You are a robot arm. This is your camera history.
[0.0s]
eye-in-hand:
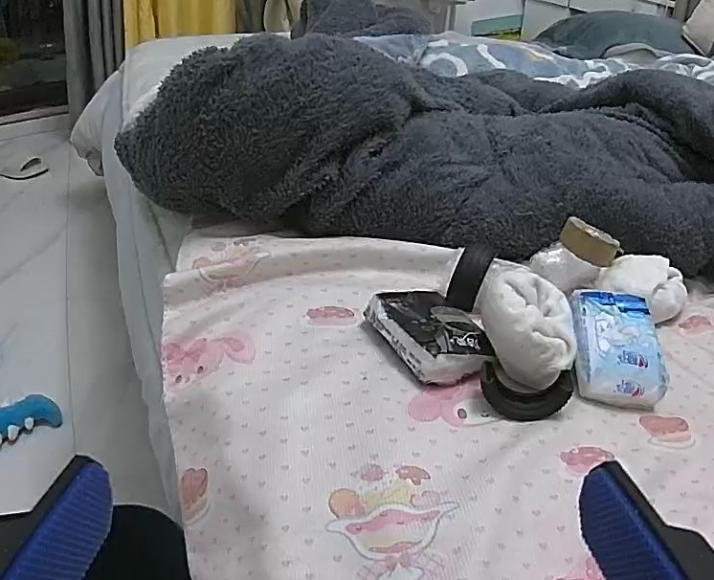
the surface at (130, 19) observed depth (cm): 173.0
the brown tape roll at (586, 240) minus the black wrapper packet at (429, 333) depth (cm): 7.3
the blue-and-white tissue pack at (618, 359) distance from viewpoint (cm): 31.3
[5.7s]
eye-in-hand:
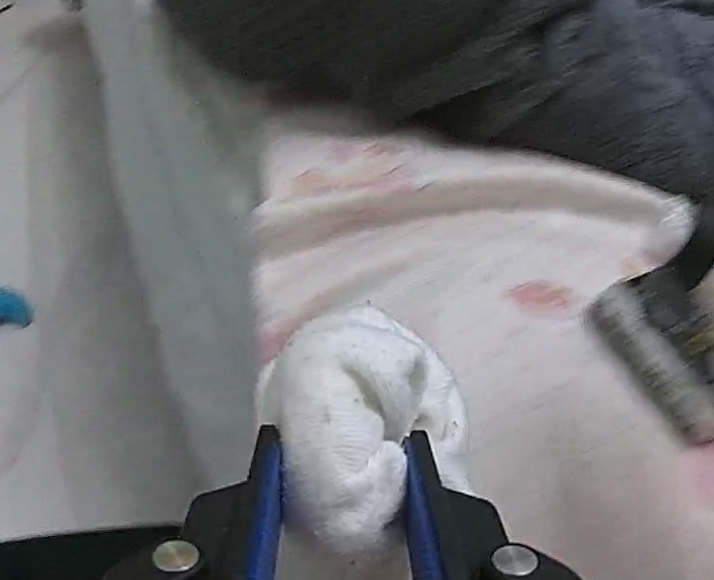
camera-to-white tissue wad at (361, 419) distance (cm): 11.7
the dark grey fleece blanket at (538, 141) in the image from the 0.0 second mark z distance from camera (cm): 48.4
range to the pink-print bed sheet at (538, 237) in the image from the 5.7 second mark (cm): 25.8
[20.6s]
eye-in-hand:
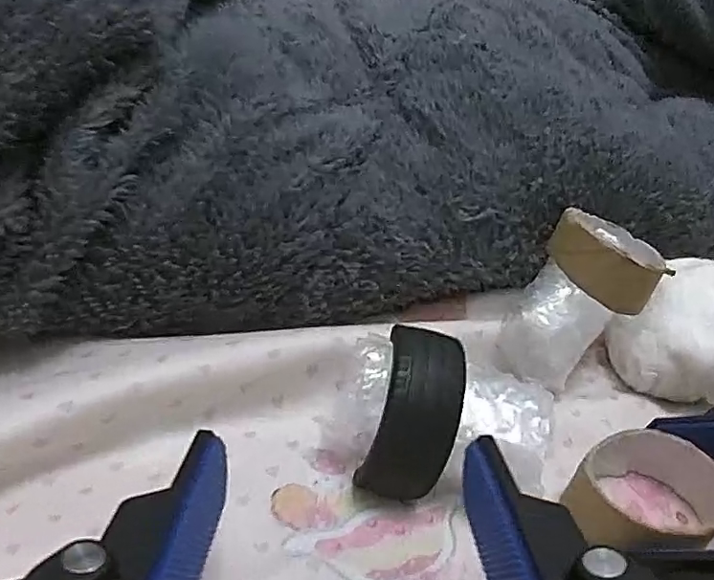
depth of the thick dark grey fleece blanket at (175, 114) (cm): 17.4
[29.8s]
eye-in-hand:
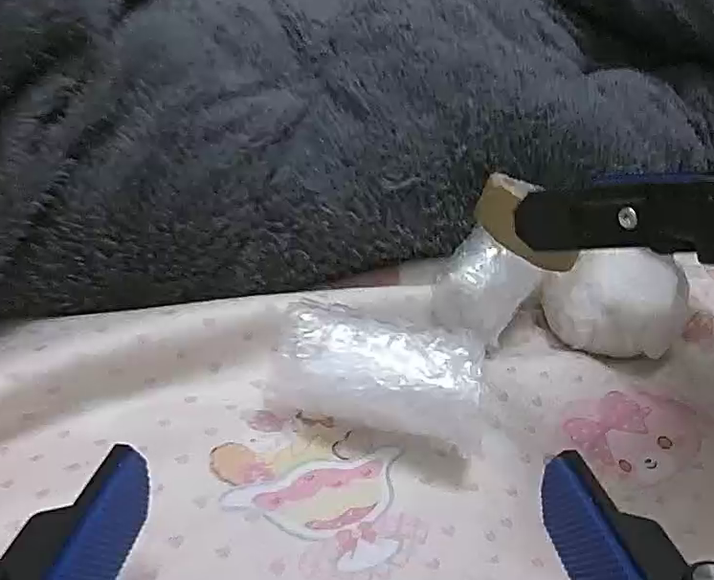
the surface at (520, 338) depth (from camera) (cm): 23.0
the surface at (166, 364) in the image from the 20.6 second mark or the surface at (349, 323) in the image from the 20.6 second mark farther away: surface at (349, 323) in the image from the 20.6 second mark
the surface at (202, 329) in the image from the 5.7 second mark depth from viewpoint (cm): 31.0
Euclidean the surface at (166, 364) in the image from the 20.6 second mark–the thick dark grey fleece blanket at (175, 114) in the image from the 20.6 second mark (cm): 7.8
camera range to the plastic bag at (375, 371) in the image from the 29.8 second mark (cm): 16.9
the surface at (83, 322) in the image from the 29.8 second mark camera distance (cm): 17.3
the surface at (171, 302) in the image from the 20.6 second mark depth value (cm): 17.6
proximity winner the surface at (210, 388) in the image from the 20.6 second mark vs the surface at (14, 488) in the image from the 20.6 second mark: surface at (14, 488) in the image from the 20.6 second mark
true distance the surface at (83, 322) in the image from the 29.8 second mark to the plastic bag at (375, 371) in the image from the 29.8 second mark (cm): 9.3
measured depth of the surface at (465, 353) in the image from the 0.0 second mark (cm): 32.1
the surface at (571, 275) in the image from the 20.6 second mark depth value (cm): 19.8
